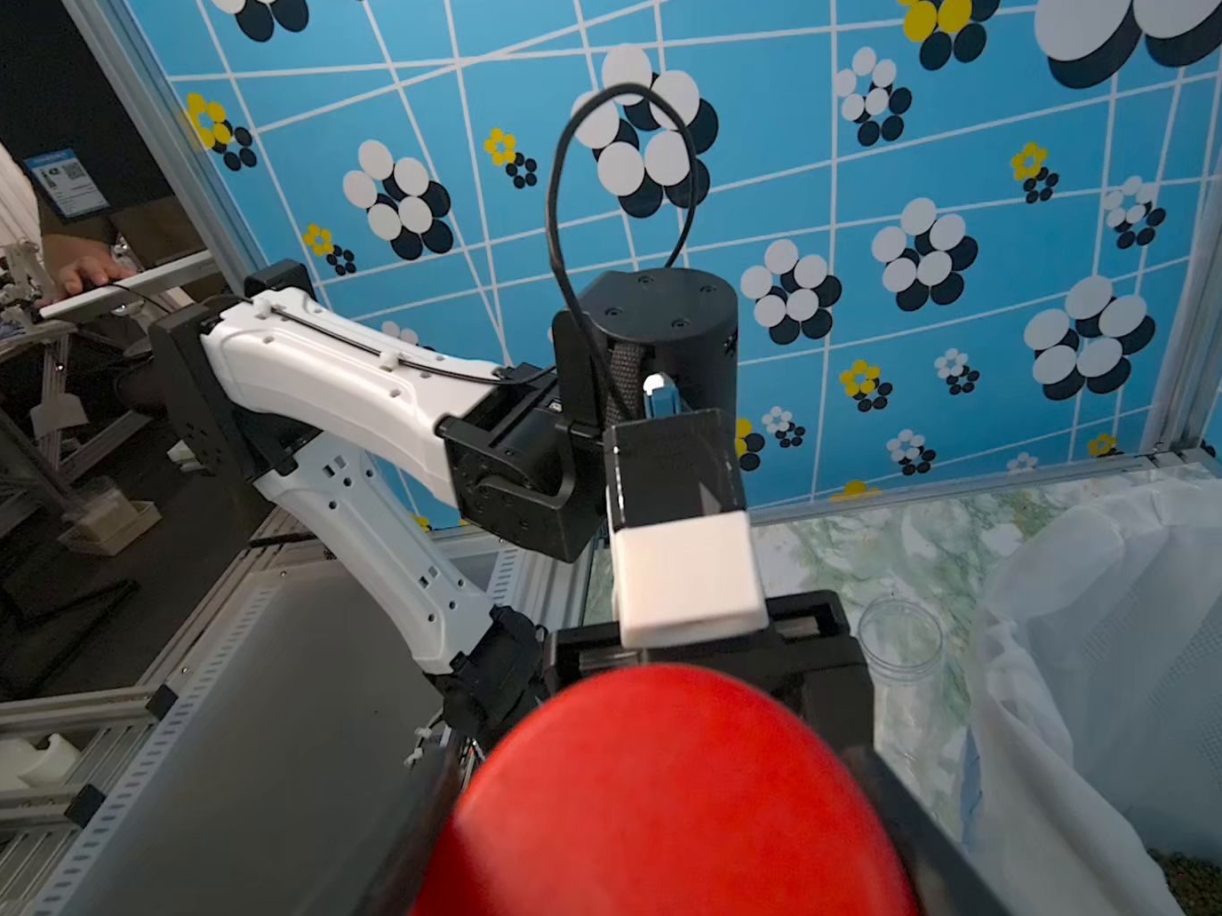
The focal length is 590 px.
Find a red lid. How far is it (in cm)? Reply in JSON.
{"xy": [666, 845], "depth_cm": 6.6}
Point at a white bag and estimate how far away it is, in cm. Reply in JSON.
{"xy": [1212, 667], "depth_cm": 32.5}
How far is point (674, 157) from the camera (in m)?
0.569
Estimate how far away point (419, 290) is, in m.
0.651
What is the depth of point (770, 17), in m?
0.508
